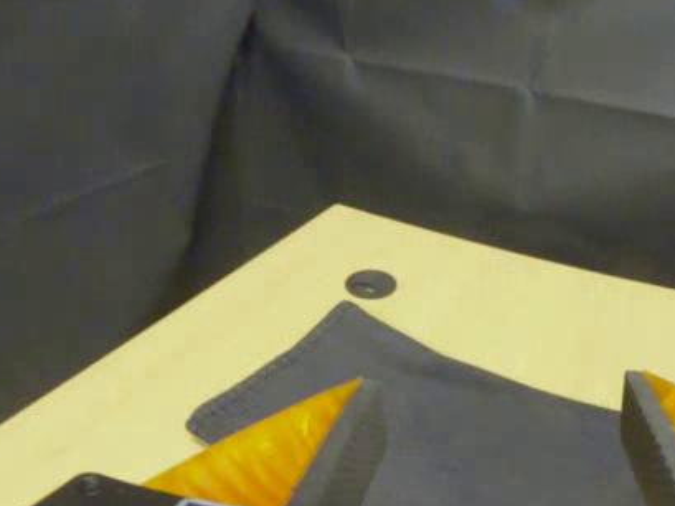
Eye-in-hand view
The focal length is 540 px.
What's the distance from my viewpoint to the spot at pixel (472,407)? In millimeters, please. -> Somewhere near 455 millimeters.
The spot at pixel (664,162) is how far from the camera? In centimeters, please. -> The depth is 68.8 centimeters.
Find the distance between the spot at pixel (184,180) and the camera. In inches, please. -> About 51.1 inches from the camera.
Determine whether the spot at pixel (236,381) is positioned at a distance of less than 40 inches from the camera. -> yes
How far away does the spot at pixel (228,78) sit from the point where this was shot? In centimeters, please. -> Roughly 130.8 centimeters.
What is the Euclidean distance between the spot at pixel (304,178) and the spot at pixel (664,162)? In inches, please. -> About 32.0 inches, straight-line.
